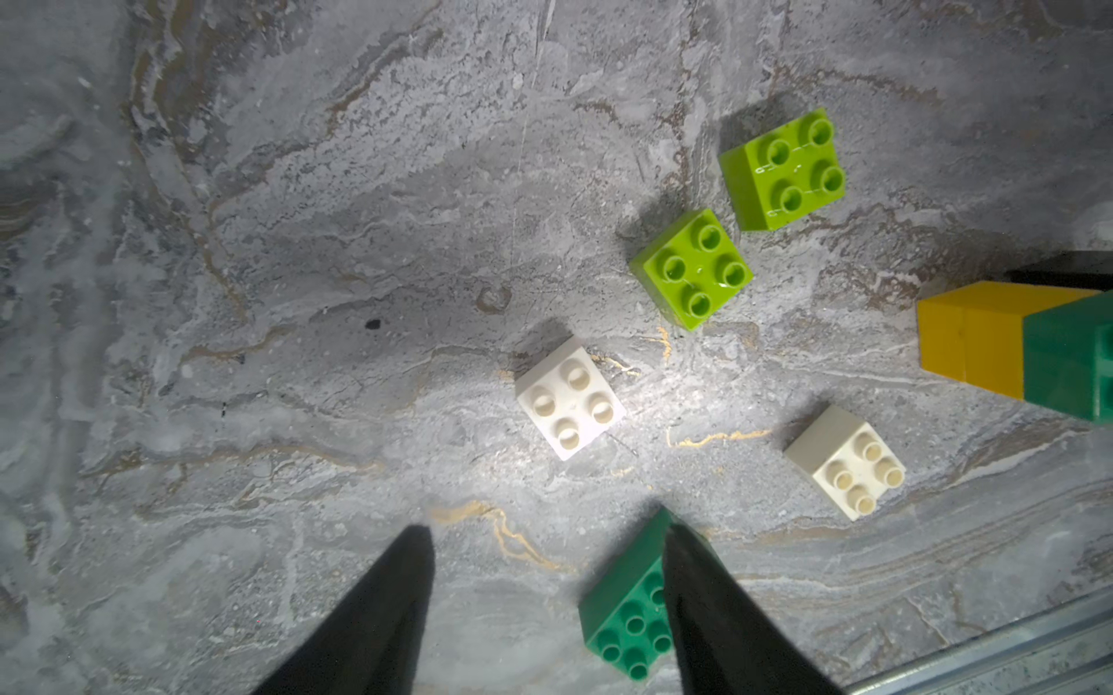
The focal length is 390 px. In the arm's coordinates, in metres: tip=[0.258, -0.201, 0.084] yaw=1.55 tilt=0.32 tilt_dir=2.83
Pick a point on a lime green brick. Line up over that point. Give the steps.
Lime green brick: pixel (782, 175)
Going straight down, the gripper lands at: (532, 426)
Error right in the image ≈ 0.090 m
Error up in the image ≈ 0.095 m
Image right, in the arm's axes = (cos(yaw), sin(yaw)) = (cos(1.55), sin(1.55)) = (0.021, 1.000)
Image up, in the arm's axes = (-sin(yaw), cos(yaw)) = (-1.000, 0.021)
Move = error right * image right + error up * image up = 0.090 * (0.021, 1.000) + 0.095 * (-1.000, 0.021) = (-0.093, 0.092) m
New position = tip + move = (0.258, -0.201) + (-0.093, 0.092) = (0.165, -0.109) m
Distance to move = sqrt((-0.093)^2 + 0.092^2) = 0.131 m
Already lined up (within 0.02 m)? 0.131 >= 0.02, so no
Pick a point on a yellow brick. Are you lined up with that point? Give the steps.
Yellow brick: pixel (971, 322)
Going straight down, the gripper lands at: (532, 426)
Error right in the image ≈ 0.171 m
Error up in the image ≈ 0.044 m
Image right, in the arm's axes = (cos(yaw), sin(yaw)) = (cos(1.55), sin(1.55)) = (0.021, 1.000)
Image up, in the arm's axes = (-sin(yaw), cos(yaw)) = (-1.000, 0.021)
Move = error right * image right + error up * image up = 0.171 * (0.021, 1.000) + 0.044 * (-1.000, 0.021) = (-0.040, 0.172) m
New position = tip + move = (0.258, -0.201) + (-0.040, 0.172) = (0.218, -0.029) m
Distance to move = sqrt((-0.040)^2 + 0.172^2) = 0.177 m
Lined up (within 0.02 m)? 0.177 >= 0.02, so no
